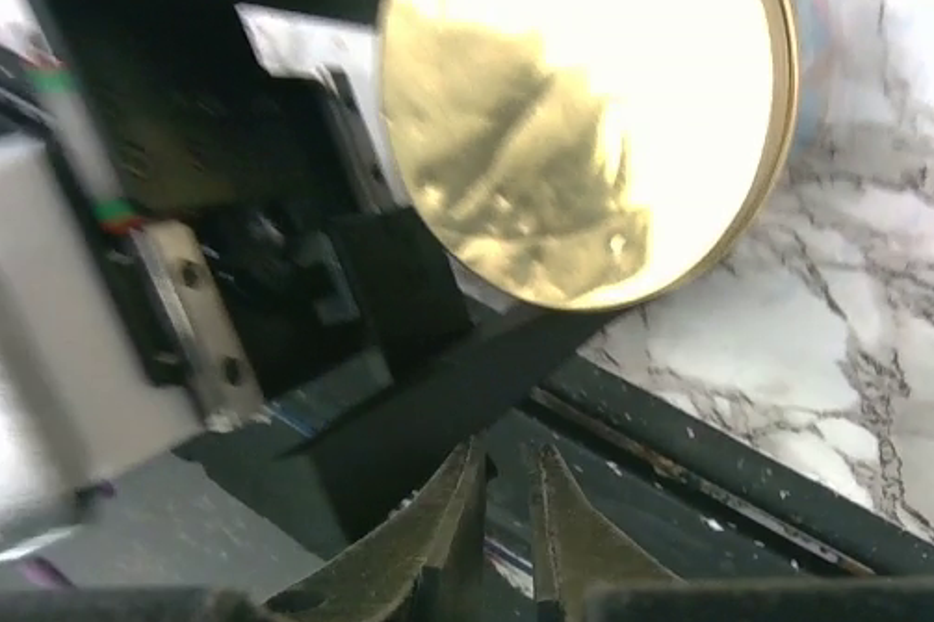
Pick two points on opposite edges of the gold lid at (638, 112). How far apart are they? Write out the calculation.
Real size: about 8.0 cm
Endpoints: (383, 112), (793, 112)
Apparent size = 793 - 383 = 410 px
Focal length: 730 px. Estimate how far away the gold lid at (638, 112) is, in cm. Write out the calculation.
Distance from the camera = focal length * real size / apparent size = 730 * 8.0 / 410 = 14.2 cm
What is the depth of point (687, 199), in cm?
12.9
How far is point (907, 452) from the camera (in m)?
0.19
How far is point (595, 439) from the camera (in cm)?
24.4
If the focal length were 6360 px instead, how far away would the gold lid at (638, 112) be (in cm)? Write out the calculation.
Distance from the camera = focal length * real size / apparent size = 6360 * 8.0 / 410 = 124.1 cm
